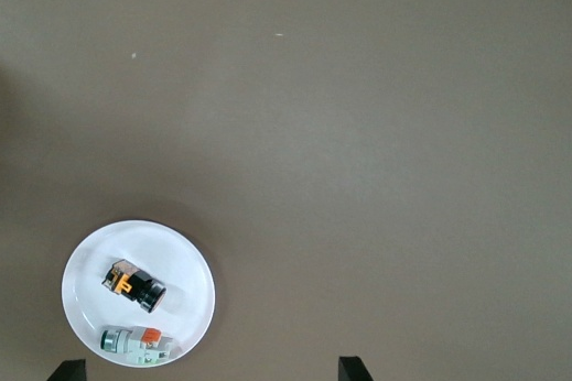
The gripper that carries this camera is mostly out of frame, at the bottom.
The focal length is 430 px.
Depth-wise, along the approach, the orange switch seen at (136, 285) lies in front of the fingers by 12.7 inches.
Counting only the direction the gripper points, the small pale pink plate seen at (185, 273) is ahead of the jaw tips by 13.8 inches.
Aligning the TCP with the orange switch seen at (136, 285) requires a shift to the left.
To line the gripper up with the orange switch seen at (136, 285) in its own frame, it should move 4.2 inches left and 2.5 inches down.
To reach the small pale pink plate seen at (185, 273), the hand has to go left.
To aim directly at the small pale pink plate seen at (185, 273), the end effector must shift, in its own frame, down.
